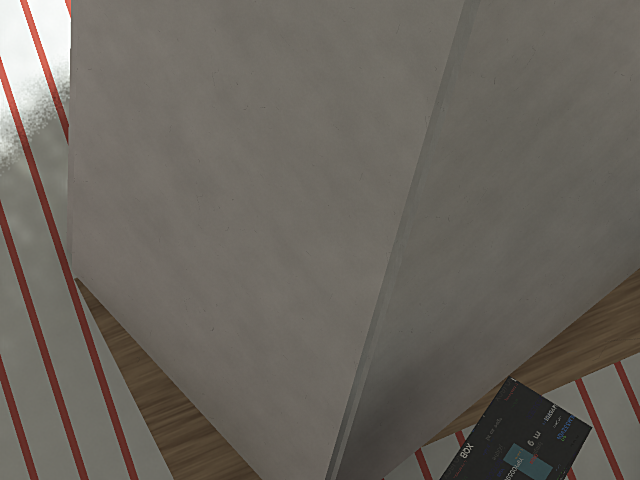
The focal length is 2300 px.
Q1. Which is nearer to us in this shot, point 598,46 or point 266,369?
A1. point 598,46

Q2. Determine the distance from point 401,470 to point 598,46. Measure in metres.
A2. roughly 0.48 meters

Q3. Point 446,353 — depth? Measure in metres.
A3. roughly 1.38 meters

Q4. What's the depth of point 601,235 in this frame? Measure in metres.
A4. roughly 1.44 meters

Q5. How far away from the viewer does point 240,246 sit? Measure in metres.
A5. roughly 1.29 meters

